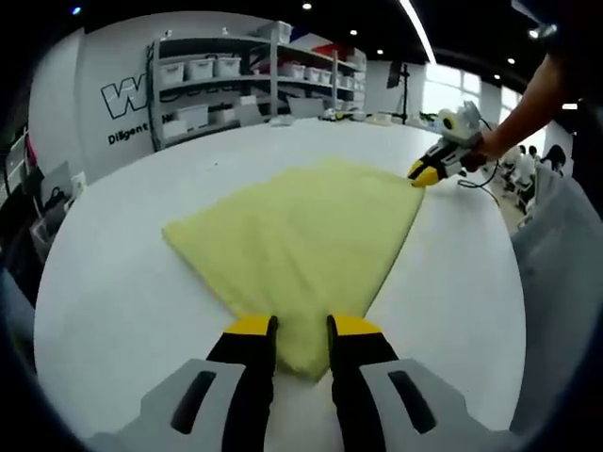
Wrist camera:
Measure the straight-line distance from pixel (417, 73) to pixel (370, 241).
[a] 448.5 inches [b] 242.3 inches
b
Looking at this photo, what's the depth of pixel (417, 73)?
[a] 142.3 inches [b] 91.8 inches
a
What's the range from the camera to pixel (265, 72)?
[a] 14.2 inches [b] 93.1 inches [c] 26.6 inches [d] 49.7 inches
b
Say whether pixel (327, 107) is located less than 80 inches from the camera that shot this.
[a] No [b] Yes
a
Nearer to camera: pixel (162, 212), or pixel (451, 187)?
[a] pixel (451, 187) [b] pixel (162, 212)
b
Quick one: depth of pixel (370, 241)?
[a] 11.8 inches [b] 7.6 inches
b
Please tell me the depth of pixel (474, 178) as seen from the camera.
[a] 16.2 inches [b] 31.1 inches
a
